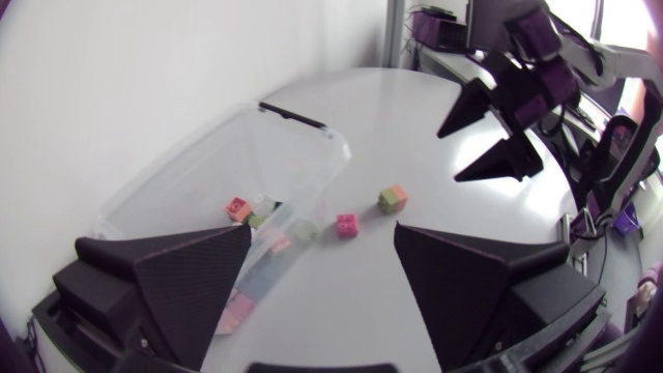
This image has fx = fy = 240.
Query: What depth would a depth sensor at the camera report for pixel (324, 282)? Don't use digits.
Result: Thirty-one centimetres.
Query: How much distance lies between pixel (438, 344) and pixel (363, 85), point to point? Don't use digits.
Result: Seventy-six centimetres.
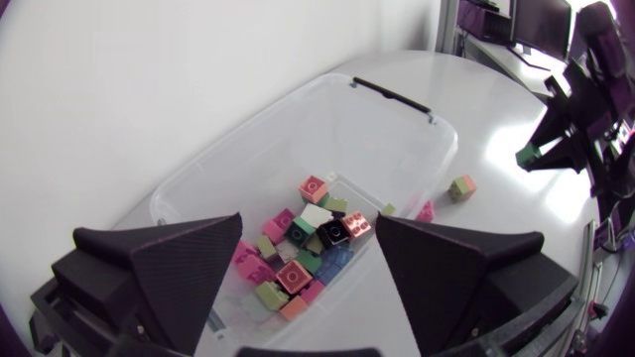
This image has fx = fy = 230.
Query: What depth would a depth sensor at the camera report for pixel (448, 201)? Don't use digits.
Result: Thirty-three centimetres.
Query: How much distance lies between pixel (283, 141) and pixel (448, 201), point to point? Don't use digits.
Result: Twenty-nine centimetres.
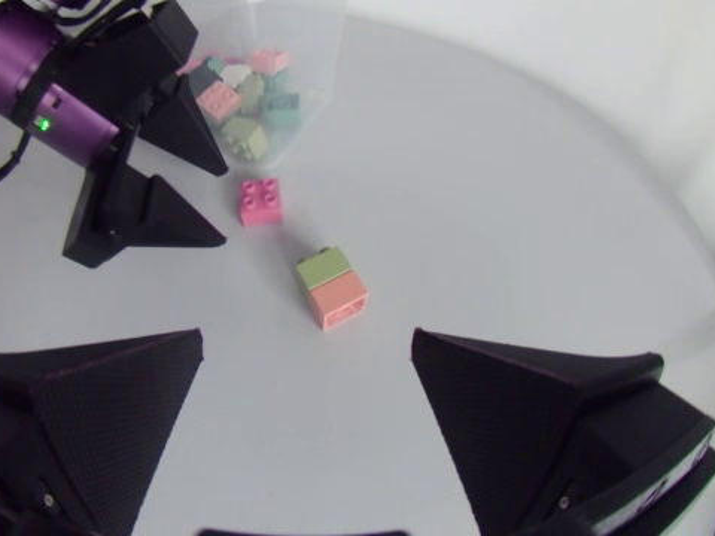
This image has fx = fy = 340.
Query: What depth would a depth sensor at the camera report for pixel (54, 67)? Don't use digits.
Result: Nine centimetres.
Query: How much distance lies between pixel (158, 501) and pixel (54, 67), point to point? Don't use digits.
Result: Twenty-six centimetres.
